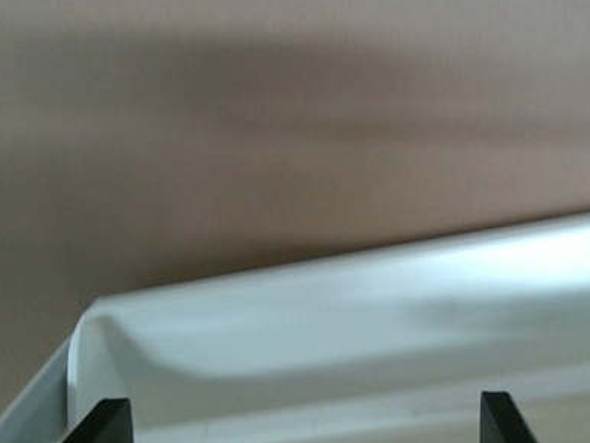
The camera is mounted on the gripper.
Is it the case that the surface at column 23, row 130 is closer to the camera than the surface at column 415, row 15? Yes or no?
No.

depth of the surface at column 485, row 361
Measure in m.
Around 0.258 meters.

What's the depth of the surface at column 522, row 349 in this frame (m)?
Around 0.252 meters.

dist the surface at column 23, row 130 to the surface at column 368, row 76 (m)?
Around 0.148 meters.

Compute the depth of the surface at column 263, row 288 in camera coordinates. Measure in m.
Around 0.257 meters.

Tell me how far into the scene the surface at column 498, row 321 sits, measured from the camera. Measure in m.
Around 0.250 meters.

How far into the scene is the surface at column 368, row 76, counting from the camera (m)?
Around 0.232 meters.

I need the actual distance from the surface at column 498, row 321 to the surface at column 522, row 349, not the on-screen one. Measure in m.
Around 0.017 meters.

